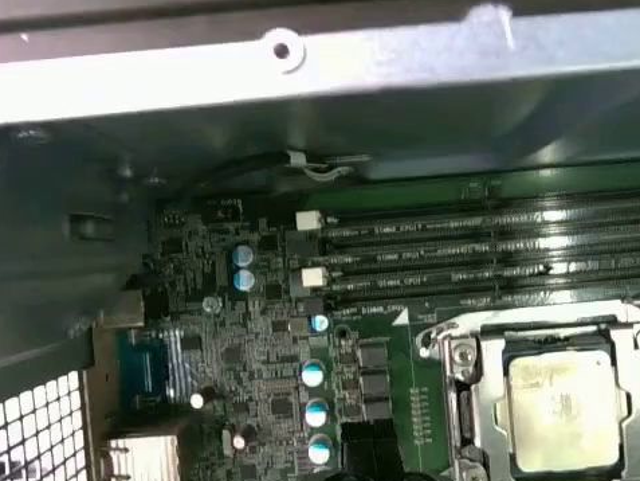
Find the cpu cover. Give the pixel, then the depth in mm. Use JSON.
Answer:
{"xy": [466, 382], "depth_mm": 200}

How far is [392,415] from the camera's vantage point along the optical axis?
200 millimetres

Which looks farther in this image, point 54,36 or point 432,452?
point 432,452

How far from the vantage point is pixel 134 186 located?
0.151 m

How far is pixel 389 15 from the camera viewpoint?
0.058 m

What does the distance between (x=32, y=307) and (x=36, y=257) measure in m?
0.014

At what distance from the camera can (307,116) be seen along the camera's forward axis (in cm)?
12.2

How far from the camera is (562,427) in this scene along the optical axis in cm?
19.3

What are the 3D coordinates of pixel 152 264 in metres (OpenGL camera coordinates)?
(-0.065, -0.009, -0.209)

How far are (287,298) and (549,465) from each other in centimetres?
11.5

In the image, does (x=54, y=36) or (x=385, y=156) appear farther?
(x=385, y=156)

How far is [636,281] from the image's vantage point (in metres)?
0.199

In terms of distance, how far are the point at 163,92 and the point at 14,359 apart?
0.104m

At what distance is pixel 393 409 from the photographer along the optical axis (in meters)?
0.204

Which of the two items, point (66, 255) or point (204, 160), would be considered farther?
point (204, 160)

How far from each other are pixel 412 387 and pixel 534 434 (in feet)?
0.156

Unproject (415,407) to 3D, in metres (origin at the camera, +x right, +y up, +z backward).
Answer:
(0.037, -0.064, -0.203)

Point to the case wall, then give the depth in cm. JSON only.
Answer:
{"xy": [315, 71], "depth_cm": 5.9}

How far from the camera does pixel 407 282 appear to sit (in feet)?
0.669
